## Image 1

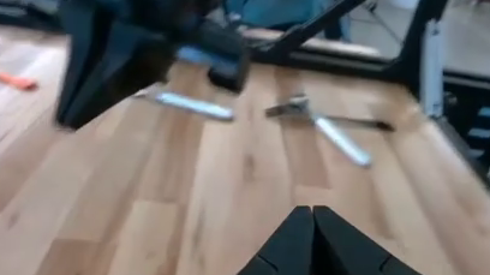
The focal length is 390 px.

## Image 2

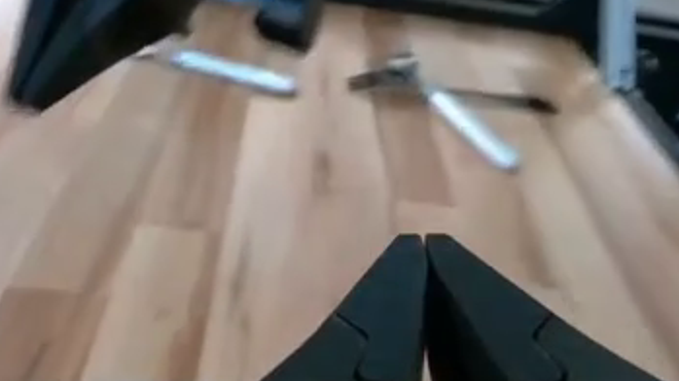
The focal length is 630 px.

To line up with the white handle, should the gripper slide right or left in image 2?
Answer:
Right.
